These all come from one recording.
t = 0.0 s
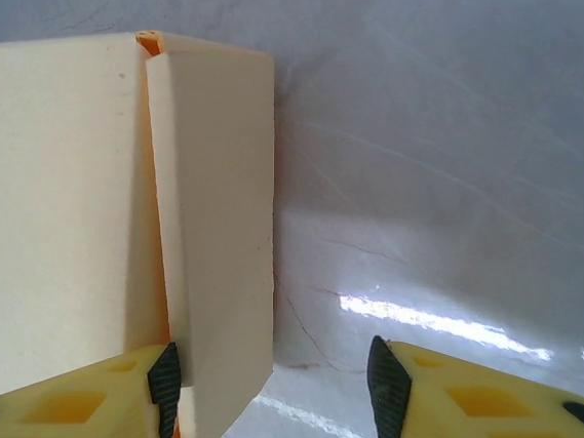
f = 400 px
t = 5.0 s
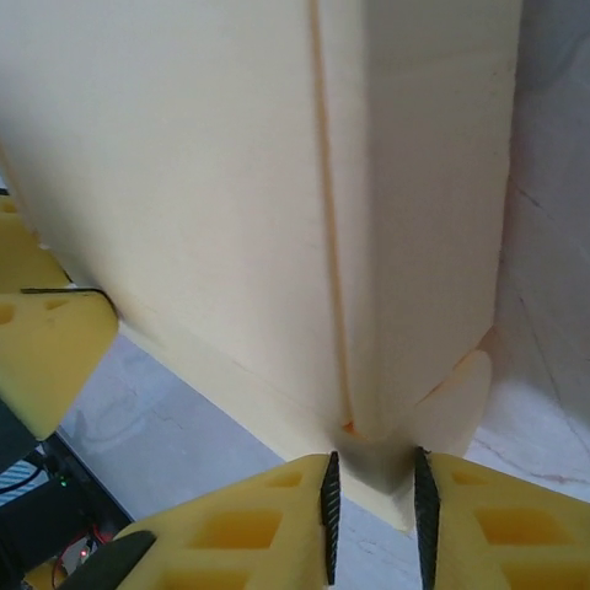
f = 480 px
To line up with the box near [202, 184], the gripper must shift left.
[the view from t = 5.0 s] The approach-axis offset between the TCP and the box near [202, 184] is 1.2 cm.
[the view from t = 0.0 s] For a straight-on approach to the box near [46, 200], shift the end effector 5.4 cm to the left and 3.2 cm up.
